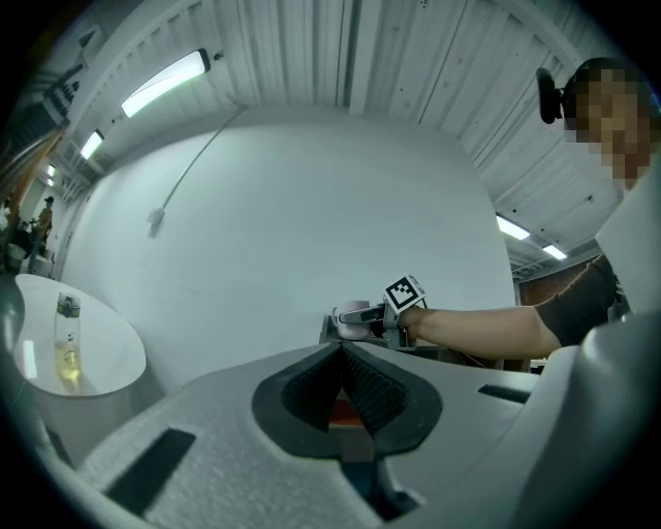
Prompt: Camera-to-surface at (230, 316) range in centimeters?
Response: 47.5 cm, roughly.

Prompt: Estimate the true distance between the surface at (230, 316) and the surface at (197, 330). Use centimeters.
Response: Looks like 16.2 cm.

Prompt: Is the surface at (197, 330) in excess of 80 cm from the lens?
Response: Nope

Prompt: Depth to the surface at (322, 220), please. Use centimeters.
Response: The depth is 60.0 cm.

Prompt: Estimate how far the surface at (292, 204) lies from the surface at (322, 220) in the physical scene. Use centimeters.
Response: Around 15.3 cm.

Prompt: How far from the camera would you say the surface at (292, 204) is in centimeters?
Response: I'd say 62.0 cm.

Prompt: distance camera the surface at (318, 269)
Use centimeters.
Response: Around 54.0 cm.

